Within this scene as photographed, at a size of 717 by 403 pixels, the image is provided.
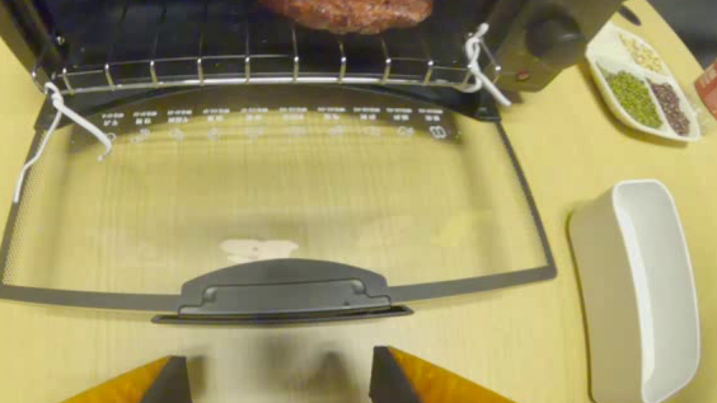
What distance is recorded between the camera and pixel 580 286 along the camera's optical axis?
0.227 meters

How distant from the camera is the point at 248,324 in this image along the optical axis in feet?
0.595

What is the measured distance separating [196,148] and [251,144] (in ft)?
0.103

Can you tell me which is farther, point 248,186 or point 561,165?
point 561,165

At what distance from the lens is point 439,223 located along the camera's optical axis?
22.4cm

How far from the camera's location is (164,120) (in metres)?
0.215

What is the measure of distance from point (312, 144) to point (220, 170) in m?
0.055

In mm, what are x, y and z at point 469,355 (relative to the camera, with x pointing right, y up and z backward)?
(63, -92, -199)

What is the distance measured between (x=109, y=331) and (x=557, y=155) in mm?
303

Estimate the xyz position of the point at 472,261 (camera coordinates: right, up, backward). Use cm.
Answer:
(6.4, -3.7, -21.9)

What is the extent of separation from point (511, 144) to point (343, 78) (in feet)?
0.418

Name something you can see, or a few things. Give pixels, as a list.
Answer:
- glass door [268, 201]

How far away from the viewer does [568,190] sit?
0.839ft

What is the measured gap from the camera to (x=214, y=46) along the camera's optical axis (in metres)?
0.183

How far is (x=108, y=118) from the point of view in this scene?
207mm

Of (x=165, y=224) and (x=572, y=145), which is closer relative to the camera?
(x=165, y=224)

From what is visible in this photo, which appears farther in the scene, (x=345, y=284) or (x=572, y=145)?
(x=572, y=145)

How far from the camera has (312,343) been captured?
0.185 m
